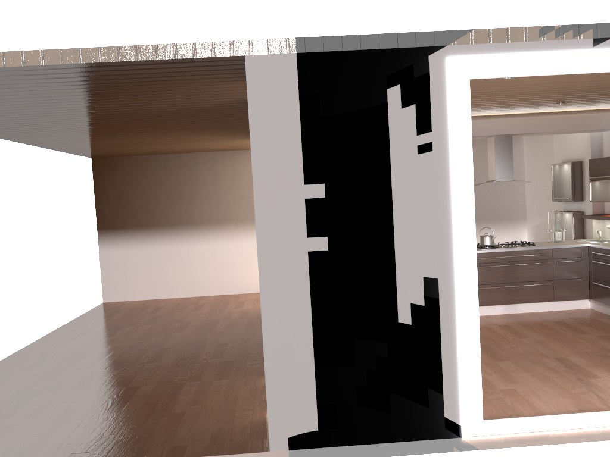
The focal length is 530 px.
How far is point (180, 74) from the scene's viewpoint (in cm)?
391

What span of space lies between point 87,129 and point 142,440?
152 inches

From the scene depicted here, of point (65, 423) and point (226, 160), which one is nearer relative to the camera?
point (65, 423)

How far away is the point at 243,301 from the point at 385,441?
579cm

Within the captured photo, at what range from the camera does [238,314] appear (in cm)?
817

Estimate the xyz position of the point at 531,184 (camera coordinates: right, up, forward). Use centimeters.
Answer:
(422, 83, 985)

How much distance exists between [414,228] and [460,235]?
12.6 inches

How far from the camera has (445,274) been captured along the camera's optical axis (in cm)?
363

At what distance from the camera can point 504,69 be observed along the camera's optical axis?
3.59 metres

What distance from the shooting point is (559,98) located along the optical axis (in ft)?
19.7

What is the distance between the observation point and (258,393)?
478cm

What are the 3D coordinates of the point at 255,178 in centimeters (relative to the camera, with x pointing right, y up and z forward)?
(-33, 34, 354)

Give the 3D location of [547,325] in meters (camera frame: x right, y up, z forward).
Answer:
(2.98, -1.20, 6.49)

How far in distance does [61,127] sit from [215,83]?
2.69 metres

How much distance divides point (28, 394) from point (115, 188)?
17.5 ft

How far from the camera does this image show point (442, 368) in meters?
3.66

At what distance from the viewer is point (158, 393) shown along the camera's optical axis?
4929 millimetres

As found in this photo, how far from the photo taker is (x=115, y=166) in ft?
32.1

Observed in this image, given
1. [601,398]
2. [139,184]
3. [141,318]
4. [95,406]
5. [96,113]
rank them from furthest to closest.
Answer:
1. [139,184]
2. [141,318]
3. [96,113]
4. [95,406]
5. [601,398]

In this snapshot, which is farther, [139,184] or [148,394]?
[139,184]

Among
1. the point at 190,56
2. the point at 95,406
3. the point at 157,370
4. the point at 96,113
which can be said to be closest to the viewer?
the point at 190,56

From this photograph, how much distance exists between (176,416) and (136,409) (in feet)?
1.46

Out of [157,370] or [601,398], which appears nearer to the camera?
[601,398]
